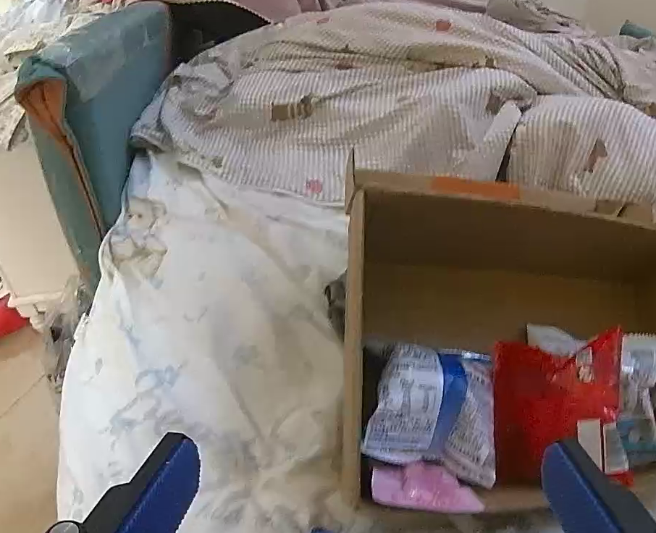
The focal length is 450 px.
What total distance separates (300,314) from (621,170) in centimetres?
40.9

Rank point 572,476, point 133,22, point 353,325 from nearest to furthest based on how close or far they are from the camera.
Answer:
point 572,476 → point 353,325 → point 133,22

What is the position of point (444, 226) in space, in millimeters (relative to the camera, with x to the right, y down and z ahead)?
(78, -28, 295)

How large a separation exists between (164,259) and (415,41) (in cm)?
47.4

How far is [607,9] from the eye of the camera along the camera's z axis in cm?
128.1

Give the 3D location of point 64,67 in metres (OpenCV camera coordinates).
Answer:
(-0.270, -0.208, 0.365)

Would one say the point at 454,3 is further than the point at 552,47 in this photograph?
Yes

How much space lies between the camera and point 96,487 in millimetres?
268

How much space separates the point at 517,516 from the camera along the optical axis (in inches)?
8.91

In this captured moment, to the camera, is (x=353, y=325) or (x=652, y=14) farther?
(x=652, y=14)

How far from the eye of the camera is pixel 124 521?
69mm

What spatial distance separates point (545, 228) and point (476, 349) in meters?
0.107

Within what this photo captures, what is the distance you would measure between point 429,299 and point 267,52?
53.2cm

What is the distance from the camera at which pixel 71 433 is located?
305 millimetres

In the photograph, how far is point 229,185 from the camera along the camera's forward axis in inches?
21.29

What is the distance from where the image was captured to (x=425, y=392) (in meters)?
0.253

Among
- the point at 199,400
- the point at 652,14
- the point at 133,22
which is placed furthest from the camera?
the point at 652,14

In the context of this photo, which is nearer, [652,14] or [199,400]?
[199,400]

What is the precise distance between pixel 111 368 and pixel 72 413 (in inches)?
2.11

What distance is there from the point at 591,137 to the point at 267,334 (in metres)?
0.445

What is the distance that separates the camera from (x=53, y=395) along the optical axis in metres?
0.724

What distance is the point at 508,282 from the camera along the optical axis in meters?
0.347

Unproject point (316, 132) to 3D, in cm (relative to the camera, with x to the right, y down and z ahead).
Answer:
(-1.9, -18.8, 60.5)
